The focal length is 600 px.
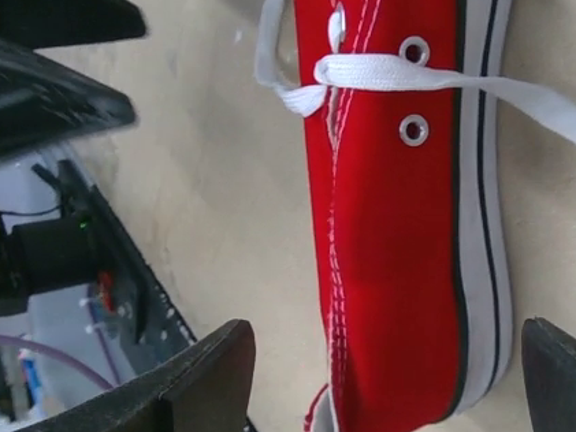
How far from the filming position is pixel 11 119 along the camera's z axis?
0.245 metres

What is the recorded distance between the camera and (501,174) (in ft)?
0.604

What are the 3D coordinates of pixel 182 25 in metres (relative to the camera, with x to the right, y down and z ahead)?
(-0.057, -0.107, 0.362)

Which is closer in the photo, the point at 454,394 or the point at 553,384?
the point at 553,384

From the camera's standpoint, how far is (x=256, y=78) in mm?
302

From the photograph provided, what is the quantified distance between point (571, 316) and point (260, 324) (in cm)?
21.0

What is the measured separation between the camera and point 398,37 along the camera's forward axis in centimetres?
15.5

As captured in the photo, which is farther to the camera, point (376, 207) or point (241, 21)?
point (241, 21)

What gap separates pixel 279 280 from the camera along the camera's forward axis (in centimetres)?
32.1

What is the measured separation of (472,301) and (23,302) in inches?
17.25

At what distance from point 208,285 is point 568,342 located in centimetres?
31.2

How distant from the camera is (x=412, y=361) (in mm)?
170

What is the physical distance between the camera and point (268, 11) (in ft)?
0.924

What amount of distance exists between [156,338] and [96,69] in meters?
0.220

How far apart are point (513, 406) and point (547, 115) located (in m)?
0.101

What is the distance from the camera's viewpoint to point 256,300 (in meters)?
0.349

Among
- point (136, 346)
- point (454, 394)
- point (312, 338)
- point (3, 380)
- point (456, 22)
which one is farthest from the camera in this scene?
point (3, 380)

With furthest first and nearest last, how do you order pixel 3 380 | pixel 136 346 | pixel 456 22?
pixel 3 380, pixel 136 346, pixel 456 22

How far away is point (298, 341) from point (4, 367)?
1.657 meters

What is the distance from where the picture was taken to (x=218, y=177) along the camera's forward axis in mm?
359

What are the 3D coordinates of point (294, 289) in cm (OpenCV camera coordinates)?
(0.4, 3.8, 30.9)

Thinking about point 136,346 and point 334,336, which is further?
point 136,346

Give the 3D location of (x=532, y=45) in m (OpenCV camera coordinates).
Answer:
(0.071, -0.050, 0.167)
